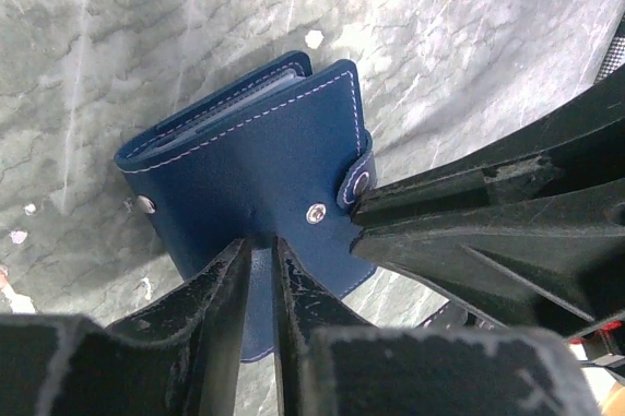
end effector tip to the card holder near [254, 164] distance: 33 mm
